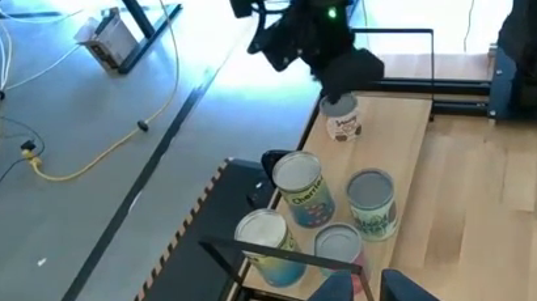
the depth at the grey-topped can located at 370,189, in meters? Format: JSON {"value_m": 0.559}
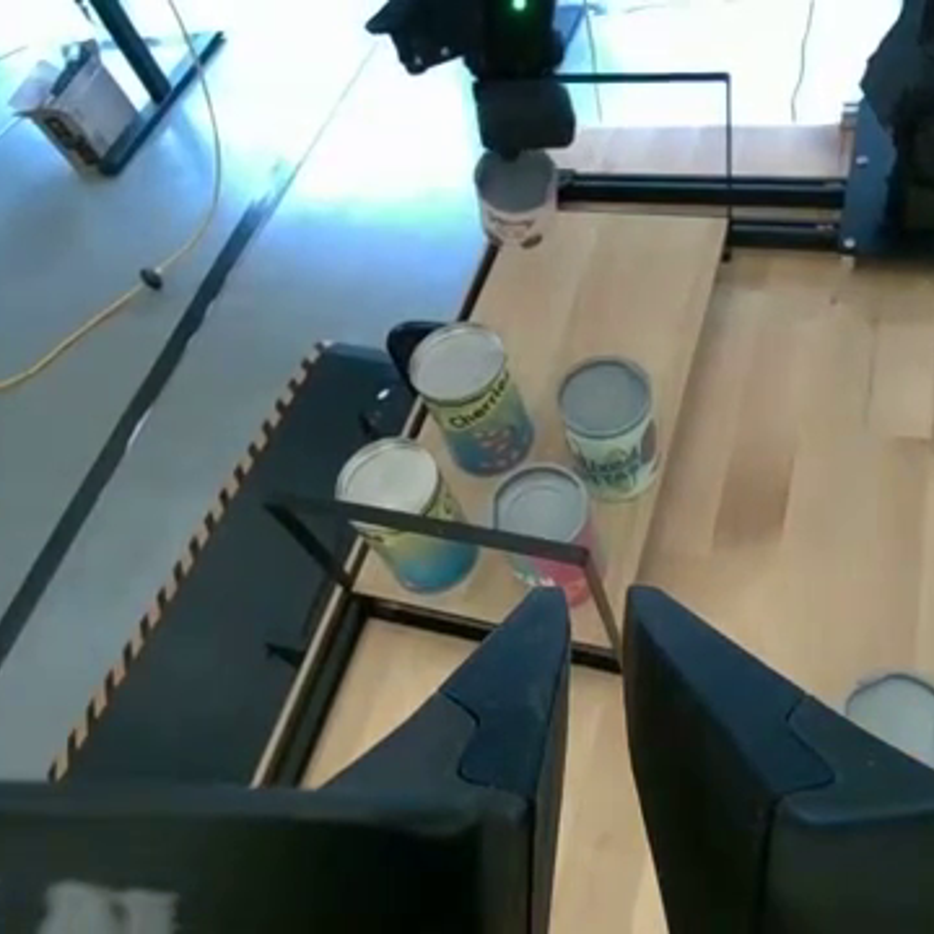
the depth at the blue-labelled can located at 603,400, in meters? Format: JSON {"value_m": 0.552}
